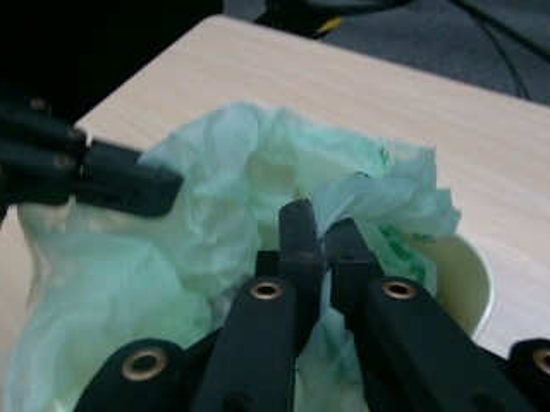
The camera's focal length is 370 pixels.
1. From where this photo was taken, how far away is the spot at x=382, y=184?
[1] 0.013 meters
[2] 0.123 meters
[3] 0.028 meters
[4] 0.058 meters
[2] 0.123 meters
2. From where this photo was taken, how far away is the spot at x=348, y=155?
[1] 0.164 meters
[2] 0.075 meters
[1] 0.164 meters
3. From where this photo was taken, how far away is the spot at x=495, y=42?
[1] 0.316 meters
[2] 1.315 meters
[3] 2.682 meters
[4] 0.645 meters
[2] 1.315 meters
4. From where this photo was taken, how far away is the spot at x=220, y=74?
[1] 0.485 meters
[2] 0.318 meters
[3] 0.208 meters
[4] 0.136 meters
[1] 0.485 meters
